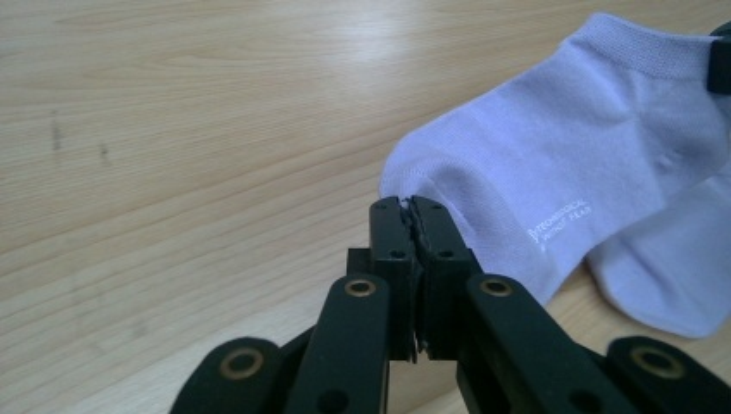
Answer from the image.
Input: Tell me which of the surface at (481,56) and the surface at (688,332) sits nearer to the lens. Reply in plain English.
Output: The surface at (688,332) is nearer.
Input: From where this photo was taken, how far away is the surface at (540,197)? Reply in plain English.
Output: Close to 14.8 centimetres.
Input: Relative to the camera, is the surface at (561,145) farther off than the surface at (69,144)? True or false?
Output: false
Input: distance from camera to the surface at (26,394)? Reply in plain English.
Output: The surface at (26,394) sits about 14.2 centimetres away.
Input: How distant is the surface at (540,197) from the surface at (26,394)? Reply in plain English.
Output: Approximately 21.1 centimetres.
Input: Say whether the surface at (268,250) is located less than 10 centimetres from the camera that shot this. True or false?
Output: false
